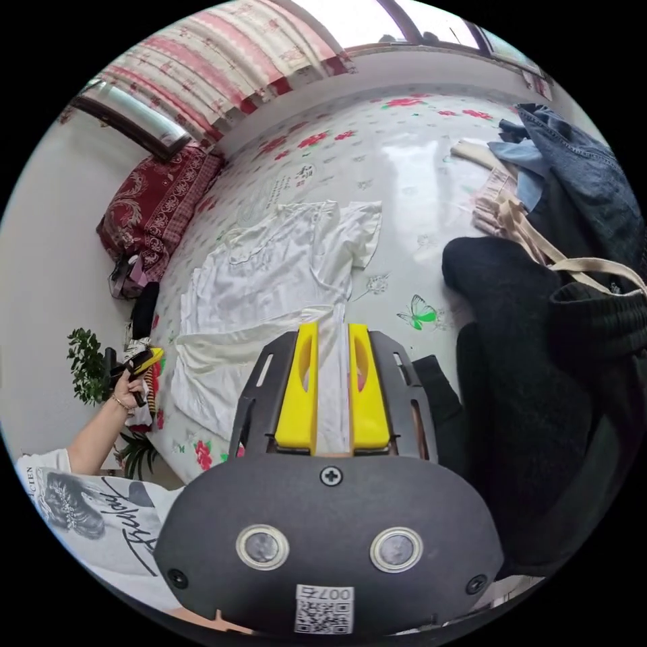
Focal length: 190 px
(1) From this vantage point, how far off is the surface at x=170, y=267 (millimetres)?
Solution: roughly 892 millimetres
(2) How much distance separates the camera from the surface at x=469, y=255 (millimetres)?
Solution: roughly 193 millimetres
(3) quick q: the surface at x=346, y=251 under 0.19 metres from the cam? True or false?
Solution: false
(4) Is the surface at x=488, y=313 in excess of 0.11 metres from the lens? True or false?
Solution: true
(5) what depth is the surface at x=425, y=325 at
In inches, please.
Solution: roughly 10.0 inches
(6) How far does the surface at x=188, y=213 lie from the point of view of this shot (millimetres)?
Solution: roughly 976 millimetres
